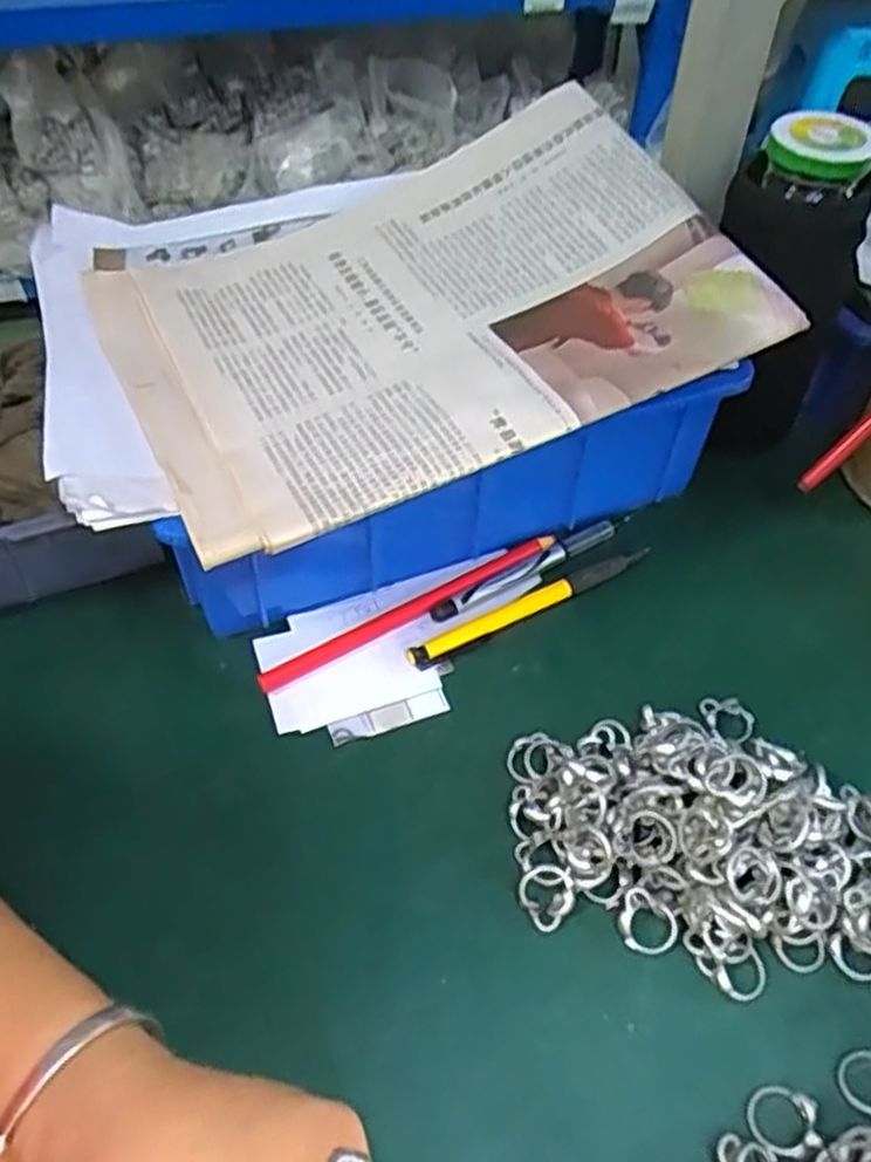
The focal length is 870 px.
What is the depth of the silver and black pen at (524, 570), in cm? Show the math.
Opposite edges: (432, 619), (615, 523)
Actual size parallel to the image plane ~ 10.5 cm
Size in pixels = sqrt((615 - 432)**2 + (619 - 523)**2) = 207 px
Distance = focal length * actual size / size in pixels = 870 * 10.5 / 207 = 44.1 cm
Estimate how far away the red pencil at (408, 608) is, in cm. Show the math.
Opposite edges: (259, 686), (554, 540)
Actual size parallel to the image plane ~ 15.6 cm
Size in pixels = sqrt((554 - 259)**2 + (686 - 540)**2) = 329 px
Distance = focal length * actual size / size in pixels = 870 * 15.6 / 329 = 41.3 cm
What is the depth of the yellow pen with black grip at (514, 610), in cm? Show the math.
Opposite edges: (412, 662), (645, 549)
Actual size parallel to the image plane ~ 12.6 cm
Size in pixels = sqrt((645 - 412)**2 + (662 - 549)**2) = 259 px
Distance = focal length * actual size / size in pixels = 870 * 12.6 / 259 = 42.3 cm
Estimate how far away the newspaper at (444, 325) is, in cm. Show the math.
Opposite edges: (141, 431), (696, 206)
Actual size parallel to the image plane ~ 28.0 cm
Size in pixels = sqrt((696 - 141)**2 + (431 - 206)**2) = 599 px
Distance = focal length * actual size / size in pixels = 870 * 28.0 / 599 = 40.7 cm
